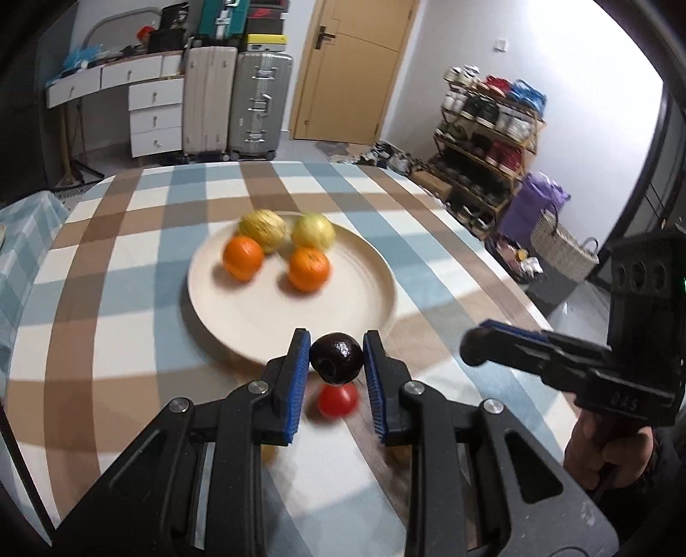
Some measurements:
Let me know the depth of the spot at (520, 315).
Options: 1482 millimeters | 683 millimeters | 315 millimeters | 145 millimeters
315 millimeters

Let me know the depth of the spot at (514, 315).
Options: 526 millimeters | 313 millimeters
313 millimeters

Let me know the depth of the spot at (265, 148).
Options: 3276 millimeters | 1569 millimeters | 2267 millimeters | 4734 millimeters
1569 millimeters

